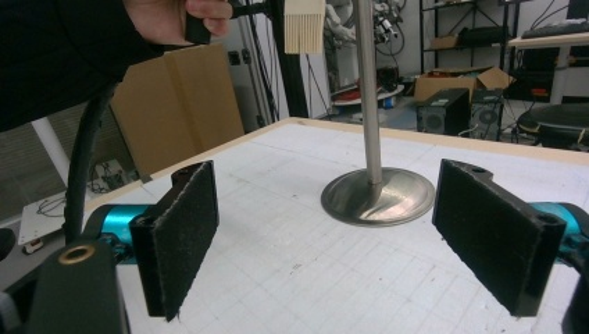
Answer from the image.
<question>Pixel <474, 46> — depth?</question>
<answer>Along the camera's viewing axis, pixel <474, 46> is 112.0in out.</answer>
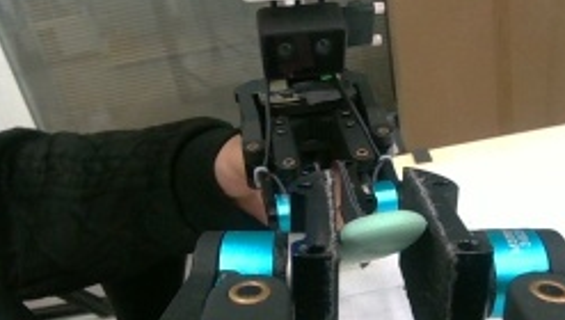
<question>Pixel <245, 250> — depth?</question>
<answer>Along the camera's viewing axis, pixel <245, 250> is 3.4in out.</answer>
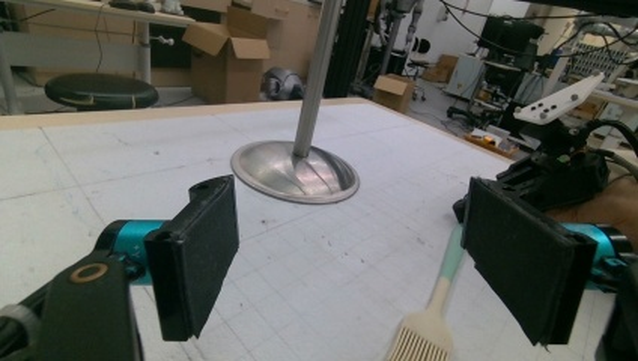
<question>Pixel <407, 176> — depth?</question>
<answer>Along the camera's viewing axis, pixel <407, 176> is 17.0in out.</answer>
